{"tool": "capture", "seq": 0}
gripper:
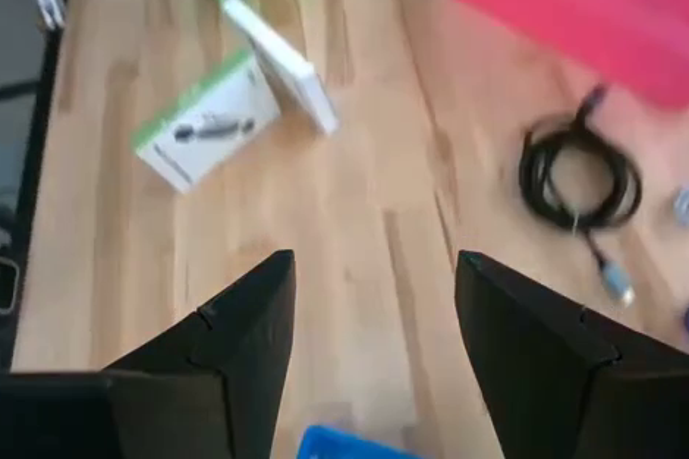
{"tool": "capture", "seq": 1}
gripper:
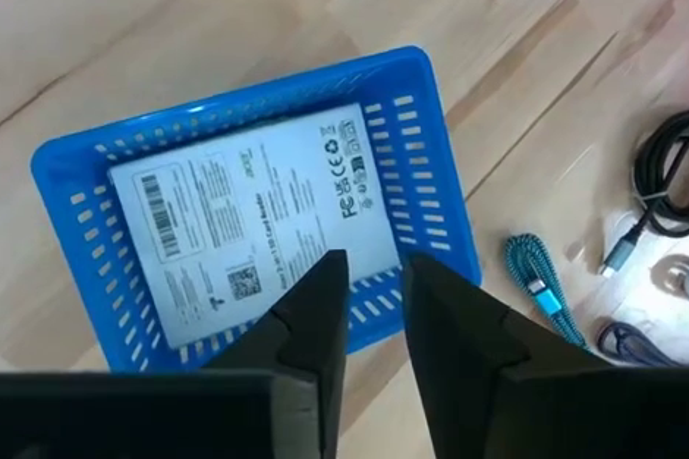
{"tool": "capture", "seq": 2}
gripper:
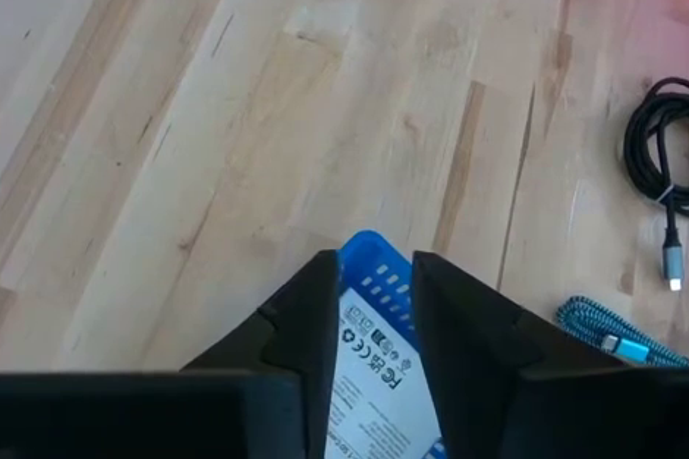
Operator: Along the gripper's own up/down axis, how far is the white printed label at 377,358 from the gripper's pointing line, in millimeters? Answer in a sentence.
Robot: The up/down move of the end effector in its own frame that lines it up with the white printed label at 377,358 is 109 mm down.
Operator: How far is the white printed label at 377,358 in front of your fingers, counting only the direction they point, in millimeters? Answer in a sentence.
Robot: For the fingertips to be even with the white printed label at 377,358, the arm must advance 102 mm.
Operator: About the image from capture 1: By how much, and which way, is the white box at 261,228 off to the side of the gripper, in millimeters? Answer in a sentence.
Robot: Seen from the wrist camera, the white box at 261,228 is offset from the fingertips by 48 mm left.
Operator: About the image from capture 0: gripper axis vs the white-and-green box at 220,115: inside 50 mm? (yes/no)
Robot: No
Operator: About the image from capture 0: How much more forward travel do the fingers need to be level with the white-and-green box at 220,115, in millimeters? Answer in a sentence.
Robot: Measured along the approach axis, the fingertips are short of the white-and-green box at 220,115 by 284 mm.
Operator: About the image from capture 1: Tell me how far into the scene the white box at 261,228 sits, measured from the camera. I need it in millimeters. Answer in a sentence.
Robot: Along the camera's viewing axis, the white box at 261,228 is 227 mm out.
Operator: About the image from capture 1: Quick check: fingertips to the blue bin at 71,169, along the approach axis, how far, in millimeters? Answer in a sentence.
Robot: The forward distance from the fingertips along the tool axis to the blue bin at 71,169 is 74 mm.
